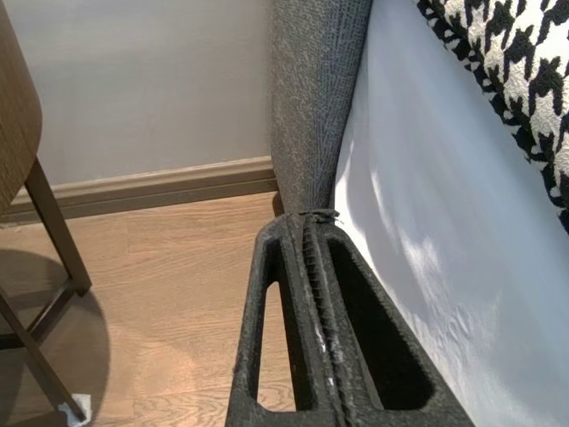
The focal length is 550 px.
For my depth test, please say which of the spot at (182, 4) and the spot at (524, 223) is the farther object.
The spot at (182, 4).
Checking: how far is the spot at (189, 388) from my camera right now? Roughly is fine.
Approx. 0.80 m.
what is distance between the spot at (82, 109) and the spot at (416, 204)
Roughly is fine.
Approx. 0.60 m.
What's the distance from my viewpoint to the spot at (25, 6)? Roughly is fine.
Approx. 0.68 m.
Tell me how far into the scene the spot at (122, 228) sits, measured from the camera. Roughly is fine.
Approx. 1.01 m.
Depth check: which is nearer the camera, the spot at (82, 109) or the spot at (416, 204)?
The spot at (416, 204).
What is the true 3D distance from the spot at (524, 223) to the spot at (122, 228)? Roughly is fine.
Approx. 0.81 m.
